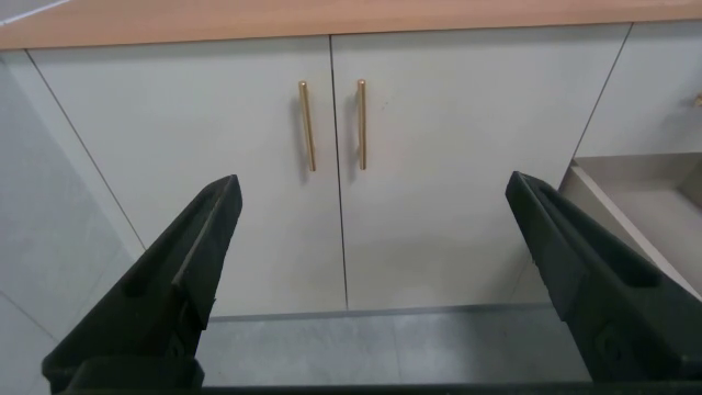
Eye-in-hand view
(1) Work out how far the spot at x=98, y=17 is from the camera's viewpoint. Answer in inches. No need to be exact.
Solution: ~20 in
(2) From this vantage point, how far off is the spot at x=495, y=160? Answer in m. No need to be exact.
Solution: ~0.61 m
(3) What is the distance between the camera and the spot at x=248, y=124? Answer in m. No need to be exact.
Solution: ~0.55 m
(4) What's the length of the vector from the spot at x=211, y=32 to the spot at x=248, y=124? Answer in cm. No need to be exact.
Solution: ~14 cm
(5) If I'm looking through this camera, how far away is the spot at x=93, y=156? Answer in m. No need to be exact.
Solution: ~0.57 m
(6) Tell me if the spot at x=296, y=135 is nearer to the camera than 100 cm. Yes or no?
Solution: yes
